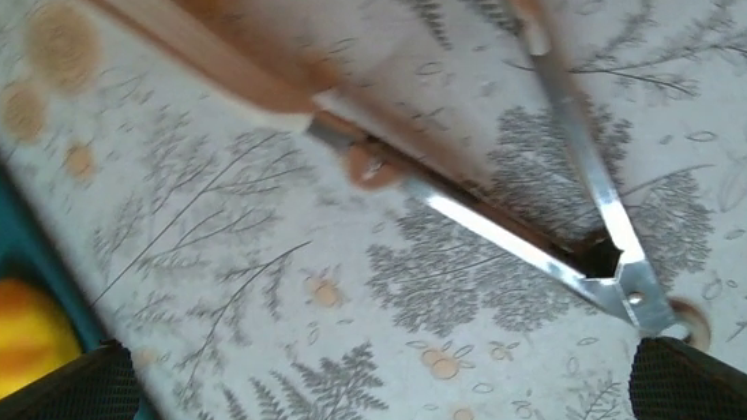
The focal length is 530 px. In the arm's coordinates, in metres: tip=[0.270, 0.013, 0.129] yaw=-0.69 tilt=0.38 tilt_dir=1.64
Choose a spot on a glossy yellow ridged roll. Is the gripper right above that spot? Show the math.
Glossy yellow ridged roll: pixel (22, 337)
Spot straight below the gripper: (455, 228)
Error right in the image ≈ -0.198 m
Error up in the image ≈ -0.061 m
Image right, in the arm's axes = (cos(yaw), sin(yaw)) = (cos(-0.69), sin(-0.69)) = (0.771, -0.637)
Image up, in the arm's axes = (-sin(yaw), cos(yaw)) = (0.637, 0.771)
Move = error right * image right + error up * image up = -0.198 * (0.771, -0.637) + (-0.061) * (0.637, 0.771) = (-0.192, 0.079) m
Target = tip + move = (0.270, 0.013) + (-0.192, 0.079) = (0.078, 0.092) m
Length of the move = sqrt((-0.192)^2 + 0.079^2) = 0.208 m
Lined up (within 0.02 m)? 0.208 >= 0.02, so no
